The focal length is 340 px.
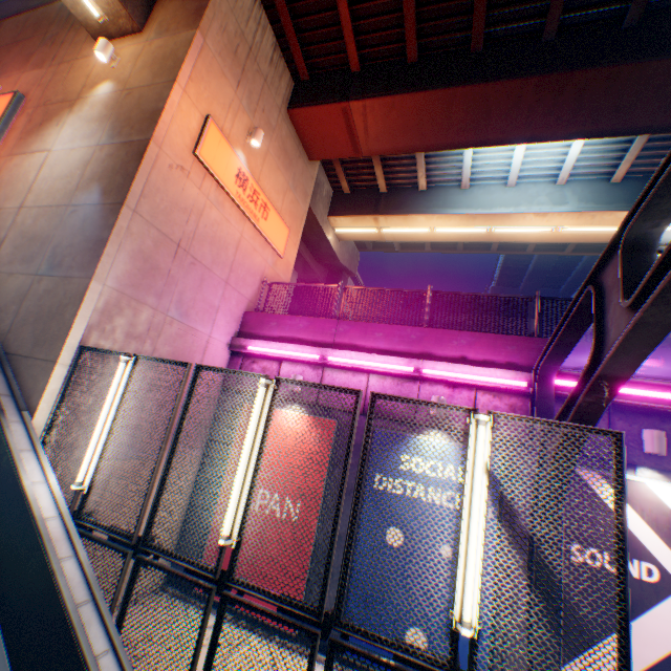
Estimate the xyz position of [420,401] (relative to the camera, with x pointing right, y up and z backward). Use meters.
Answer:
(0.96, -0.74, -3.77)

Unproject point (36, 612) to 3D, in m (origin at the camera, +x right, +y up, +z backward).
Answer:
(-3.16, -2.93, -3.55)

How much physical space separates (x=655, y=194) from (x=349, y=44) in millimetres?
10442

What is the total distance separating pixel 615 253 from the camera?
3621mm

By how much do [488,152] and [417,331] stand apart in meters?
9.11

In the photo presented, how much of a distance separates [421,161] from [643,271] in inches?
470

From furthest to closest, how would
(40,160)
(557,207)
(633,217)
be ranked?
(557,207) → (40,160) → (633,217)

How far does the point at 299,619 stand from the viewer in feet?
11.6

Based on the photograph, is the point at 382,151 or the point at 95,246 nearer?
the point at 95,246

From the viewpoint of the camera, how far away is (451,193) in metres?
14.5

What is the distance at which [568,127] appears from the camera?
965cm

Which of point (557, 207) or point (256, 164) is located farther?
point (557, 207)

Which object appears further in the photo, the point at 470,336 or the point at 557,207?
the point at 557,207

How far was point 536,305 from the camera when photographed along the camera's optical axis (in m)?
7.96

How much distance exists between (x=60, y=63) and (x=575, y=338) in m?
13.6

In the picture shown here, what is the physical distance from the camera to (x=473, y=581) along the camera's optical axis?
122 inches

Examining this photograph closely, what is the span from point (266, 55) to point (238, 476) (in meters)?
11.3

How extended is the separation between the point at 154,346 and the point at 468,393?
22.3ft

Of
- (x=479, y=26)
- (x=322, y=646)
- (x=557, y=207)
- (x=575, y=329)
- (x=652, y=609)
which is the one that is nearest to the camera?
(x=575, y=329)

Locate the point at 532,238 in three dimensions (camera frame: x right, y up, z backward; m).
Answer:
(8.57, 4.23, -14.62)

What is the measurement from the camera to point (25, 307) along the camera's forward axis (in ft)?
19.8

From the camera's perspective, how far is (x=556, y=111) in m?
9.30

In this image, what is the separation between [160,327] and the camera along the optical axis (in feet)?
23.5
